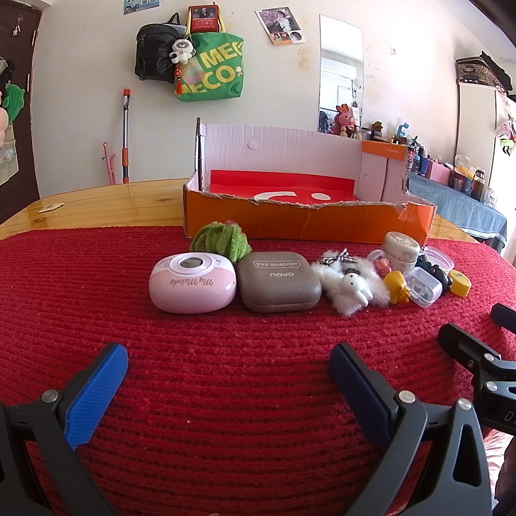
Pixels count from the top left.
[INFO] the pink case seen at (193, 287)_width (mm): 49
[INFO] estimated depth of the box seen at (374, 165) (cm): 31.2
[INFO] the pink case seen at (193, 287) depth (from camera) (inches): 4.9
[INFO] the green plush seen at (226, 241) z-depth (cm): 15.4
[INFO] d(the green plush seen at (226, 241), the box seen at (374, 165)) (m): 0.324
